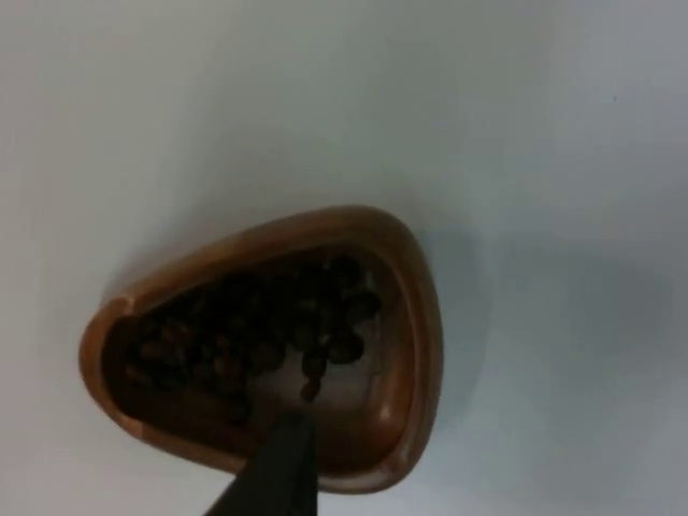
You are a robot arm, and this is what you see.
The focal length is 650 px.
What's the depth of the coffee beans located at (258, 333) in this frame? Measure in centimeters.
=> 18.2 cm.
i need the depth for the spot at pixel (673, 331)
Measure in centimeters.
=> 19.1 cm.
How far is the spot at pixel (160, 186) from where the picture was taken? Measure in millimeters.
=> 188 mm.
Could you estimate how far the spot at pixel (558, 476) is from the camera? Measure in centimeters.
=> 19.4 cm.
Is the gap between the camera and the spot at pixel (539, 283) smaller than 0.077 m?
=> Nope.
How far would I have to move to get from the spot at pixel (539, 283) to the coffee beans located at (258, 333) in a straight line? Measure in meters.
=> 0.082 m.
